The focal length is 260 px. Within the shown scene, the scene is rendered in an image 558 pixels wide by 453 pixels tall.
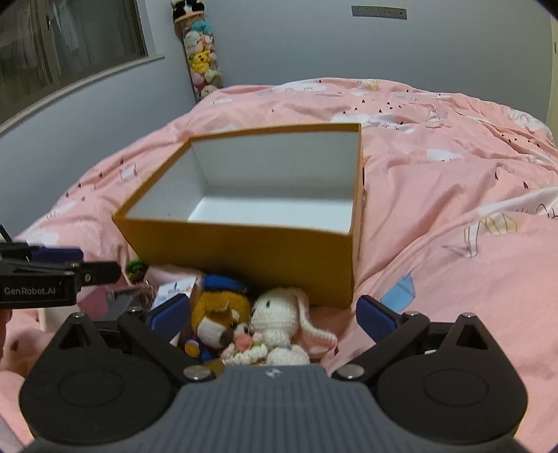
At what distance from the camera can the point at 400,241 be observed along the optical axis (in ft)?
0.949

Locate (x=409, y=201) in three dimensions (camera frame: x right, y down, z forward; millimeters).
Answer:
(184, -47, 324)

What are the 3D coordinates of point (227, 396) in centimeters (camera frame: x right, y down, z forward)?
(-1.0, 3.5, 4.8)

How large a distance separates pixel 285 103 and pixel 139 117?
1.263 meters

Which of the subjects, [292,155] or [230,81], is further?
[230,81]

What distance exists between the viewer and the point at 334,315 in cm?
26.8

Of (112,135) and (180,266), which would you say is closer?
(180,266)

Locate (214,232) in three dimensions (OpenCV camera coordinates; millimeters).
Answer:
(-59, -3, 247)

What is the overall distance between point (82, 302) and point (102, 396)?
286mm

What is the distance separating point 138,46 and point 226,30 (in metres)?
0.690

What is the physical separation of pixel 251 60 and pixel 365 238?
198.4 centimetres

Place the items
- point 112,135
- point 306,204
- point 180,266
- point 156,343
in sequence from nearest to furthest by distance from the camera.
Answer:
point 156,343
point 180,266
point 306,204
point 112,135

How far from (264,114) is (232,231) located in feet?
1.622

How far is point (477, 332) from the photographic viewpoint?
0.064 m

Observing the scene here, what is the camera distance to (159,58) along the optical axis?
1.388 metres

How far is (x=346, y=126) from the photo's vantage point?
34.6 cm

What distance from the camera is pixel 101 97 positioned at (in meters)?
1.117

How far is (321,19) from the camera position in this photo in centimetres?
135.6

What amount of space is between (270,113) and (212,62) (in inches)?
62.25

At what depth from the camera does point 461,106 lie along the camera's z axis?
0.578 m

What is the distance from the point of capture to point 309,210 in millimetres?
388

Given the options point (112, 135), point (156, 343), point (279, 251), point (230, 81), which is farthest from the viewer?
point (230, 81)

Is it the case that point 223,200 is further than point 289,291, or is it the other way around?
point 223,200
